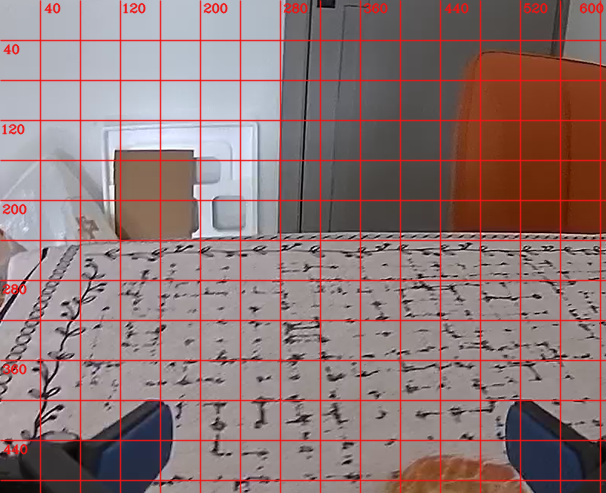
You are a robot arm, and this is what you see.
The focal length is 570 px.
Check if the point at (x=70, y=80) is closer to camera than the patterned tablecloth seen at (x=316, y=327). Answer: no
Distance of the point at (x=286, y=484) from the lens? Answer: around 0.254 meters
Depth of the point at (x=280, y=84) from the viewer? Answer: around 1.603 meters
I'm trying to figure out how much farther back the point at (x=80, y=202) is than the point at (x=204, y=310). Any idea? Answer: around 1.124 meters
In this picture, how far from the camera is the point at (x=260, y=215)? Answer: around 1.744 meters
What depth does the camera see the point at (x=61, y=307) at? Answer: around 0.389 meters
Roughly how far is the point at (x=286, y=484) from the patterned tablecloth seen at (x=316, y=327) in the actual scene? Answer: around 0.140 meters
